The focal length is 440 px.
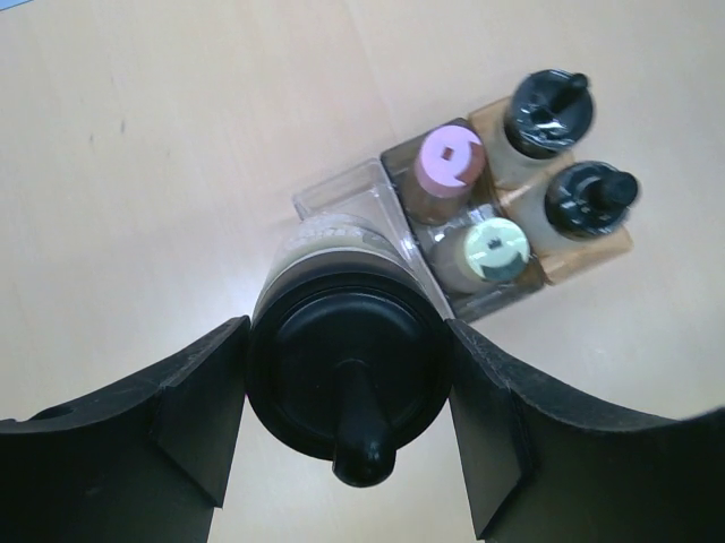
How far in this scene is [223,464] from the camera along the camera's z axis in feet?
0.383

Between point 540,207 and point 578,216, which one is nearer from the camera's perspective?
point 578,216

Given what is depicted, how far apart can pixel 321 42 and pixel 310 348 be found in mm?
409

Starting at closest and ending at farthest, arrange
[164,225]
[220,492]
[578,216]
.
[220,492]
[578,216]
[164,225]

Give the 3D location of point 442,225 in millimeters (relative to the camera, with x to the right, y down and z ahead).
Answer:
(73, -50, 422)

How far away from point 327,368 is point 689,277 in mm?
443

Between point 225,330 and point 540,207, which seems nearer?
point 225,330

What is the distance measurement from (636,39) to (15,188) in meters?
0.636

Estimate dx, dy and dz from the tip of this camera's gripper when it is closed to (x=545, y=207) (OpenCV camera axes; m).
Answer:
(0.142, -0.069, 0.184)

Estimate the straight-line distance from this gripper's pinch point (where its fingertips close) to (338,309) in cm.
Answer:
2.9

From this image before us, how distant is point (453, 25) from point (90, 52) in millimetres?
367

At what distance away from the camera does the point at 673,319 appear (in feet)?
1.388

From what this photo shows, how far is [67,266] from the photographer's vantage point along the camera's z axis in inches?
17.07

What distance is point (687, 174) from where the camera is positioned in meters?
0.429

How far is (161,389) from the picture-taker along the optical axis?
86 mm

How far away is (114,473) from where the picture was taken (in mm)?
67

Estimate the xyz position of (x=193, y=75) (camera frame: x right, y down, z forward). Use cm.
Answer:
(-17.3, -20.3, 44.0)

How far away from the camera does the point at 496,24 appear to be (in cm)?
43.9

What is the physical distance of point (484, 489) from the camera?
0.327 feet

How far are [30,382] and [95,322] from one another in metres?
0.086

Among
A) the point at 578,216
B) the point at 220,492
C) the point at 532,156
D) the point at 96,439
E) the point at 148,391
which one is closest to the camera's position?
the point at 96,439

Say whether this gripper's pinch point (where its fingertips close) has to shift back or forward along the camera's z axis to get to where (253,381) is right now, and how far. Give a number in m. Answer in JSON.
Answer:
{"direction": "back", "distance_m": 0.024}

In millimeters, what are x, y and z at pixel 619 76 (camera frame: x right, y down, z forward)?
(251, -200, 434)

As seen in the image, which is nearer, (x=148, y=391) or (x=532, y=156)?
(x=148, y=391)

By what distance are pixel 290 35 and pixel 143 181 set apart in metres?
0.207

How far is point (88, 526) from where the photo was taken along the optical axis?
0.065 metres

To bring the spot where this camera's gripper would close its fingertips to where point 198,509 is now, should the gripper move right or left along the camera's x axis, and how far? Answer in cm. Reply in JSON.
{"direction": "left", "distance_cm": 3.2}
